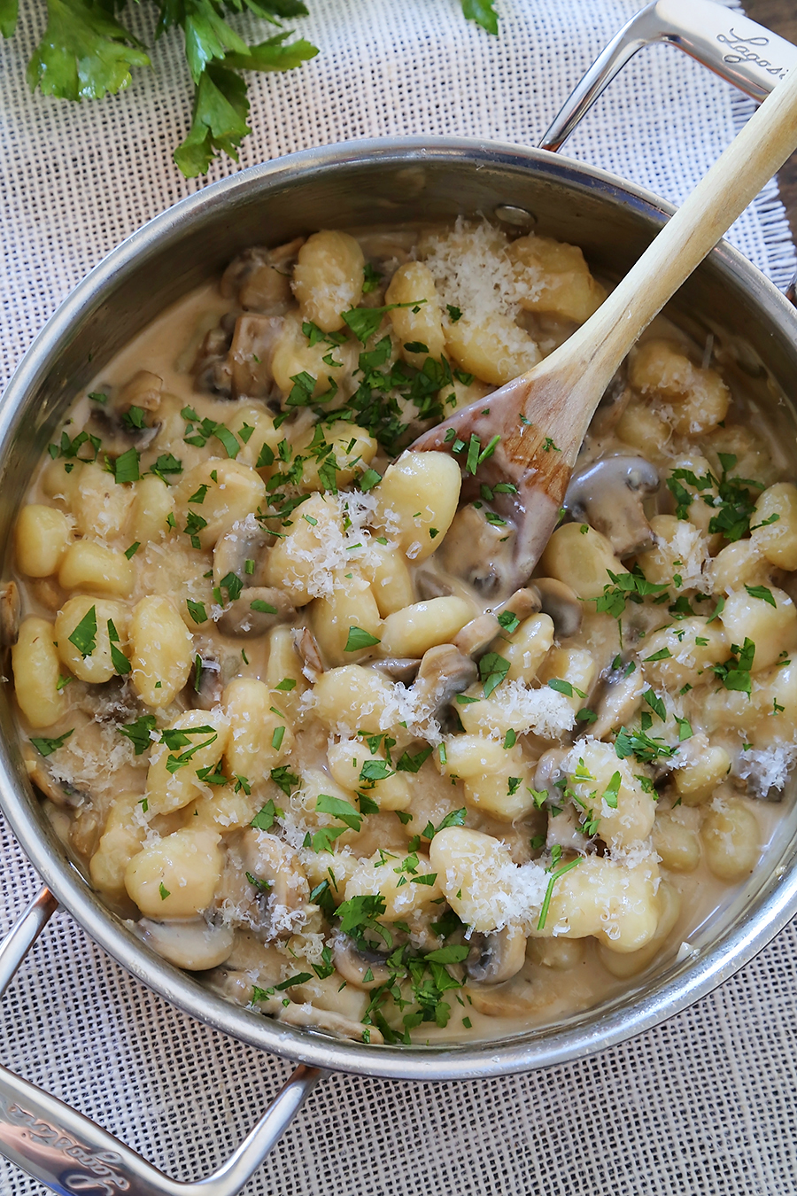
- Is the width of the mushroom cap at (615, 500) above 2 inches? (yes/no)
- no
- From where this photo was taken, how far away is the potato gnocchi piece at (680, 386)? Use a full sentence.
- The potato gnocchi piece at (680, 386) has a depth from the camera of 18.0 inches.
- What's the spatial distance between the mushroom cap at (615, 500) and the potato gnocchi piece at (680, 386)? Use a full sentence.
- The segment joining the mushroom cap at (615, 500) and the potato gnocchi piece at (680, 386) has a length of 1.6 inches.
- From end to end, how long is the potato gnocchi piece at (680, 386)? Use a full sentence.
- Lengthwise, the potato gnocchi piece at (680, 386) comes in at around 1.3 inches.
